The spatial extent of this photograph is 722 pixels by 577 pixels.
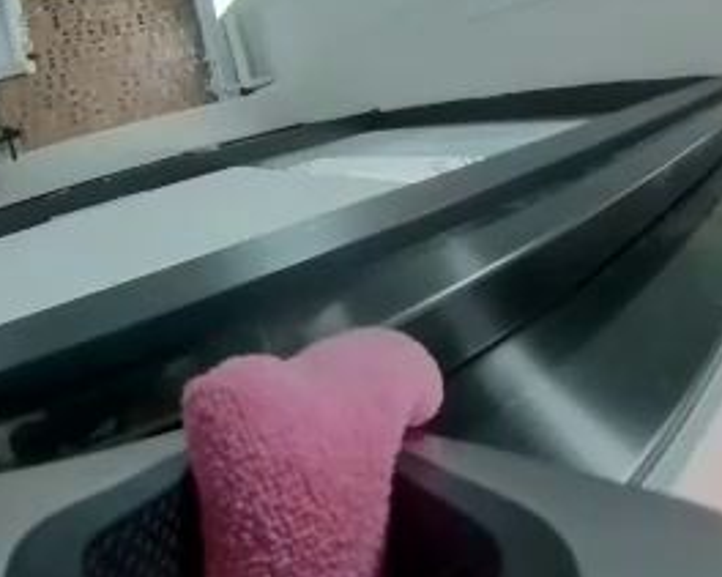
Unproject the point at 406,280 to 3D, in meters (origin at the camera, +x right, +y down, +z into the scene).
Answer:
(0.018, -0.003, 0.165)

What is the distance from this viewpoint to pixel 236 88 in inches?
124.74

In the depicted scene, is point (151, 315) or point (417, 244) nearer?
point (151, 315)

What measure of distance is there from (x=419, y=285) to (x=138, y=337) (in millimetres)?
106

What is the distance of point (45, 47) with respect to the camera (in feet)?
7.683

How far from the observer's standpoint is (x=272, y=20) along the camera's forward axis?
2629 millimetres

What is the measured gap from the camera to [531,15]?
3.823ft

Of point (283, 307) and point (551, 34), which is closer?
point (283, 307)

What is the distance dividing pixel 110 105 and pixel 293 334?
364.6 cm

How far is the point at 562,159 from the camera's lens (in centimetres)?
24.3

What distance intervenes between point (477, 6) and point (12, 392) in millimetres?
1714

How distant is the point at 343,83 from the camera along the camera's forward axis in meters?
2.136

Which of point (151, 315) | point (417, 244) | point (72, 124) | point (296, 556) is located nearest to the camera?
point (296, 556)

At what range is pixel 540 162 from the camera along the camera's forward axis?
0.789 ft

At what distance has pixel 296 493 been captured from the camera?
0.077 metres

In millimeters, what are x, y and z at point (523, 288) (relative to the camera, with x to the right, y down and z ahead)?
(71, 1, 179)

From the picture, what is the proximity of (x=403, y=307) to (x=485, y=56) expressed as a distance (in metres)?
1.571

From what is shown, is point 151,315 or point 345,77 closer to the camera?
point 151,315

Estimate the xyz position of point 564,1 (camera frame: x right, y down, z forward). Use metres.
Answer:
(0.670, -0.857, 1.056)

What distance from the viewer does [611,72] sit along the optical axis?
102.8 centimetres

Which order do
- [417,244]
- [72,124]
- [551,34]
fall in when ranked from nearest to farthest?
[417,244], [551,34], [72,124]

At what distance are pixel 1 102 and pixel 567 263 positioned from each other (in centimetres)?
385.0
